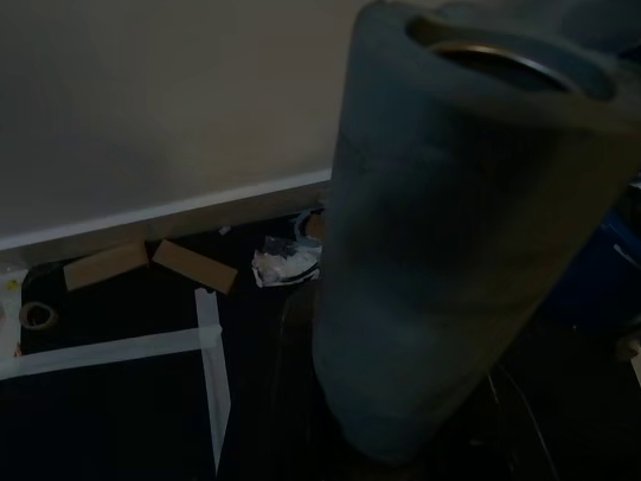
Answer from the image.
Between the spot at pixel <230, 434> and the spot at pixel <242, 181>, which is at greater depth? the spot at pixel <242, 181>
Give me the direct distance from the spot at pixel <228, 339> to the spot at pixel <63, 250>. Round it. roughly 25 centimetres
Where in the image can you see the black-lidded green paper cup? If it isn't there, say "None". None
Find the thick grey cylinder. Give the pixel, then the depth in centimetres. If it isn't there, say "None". <453, 230>, 5 centimetres
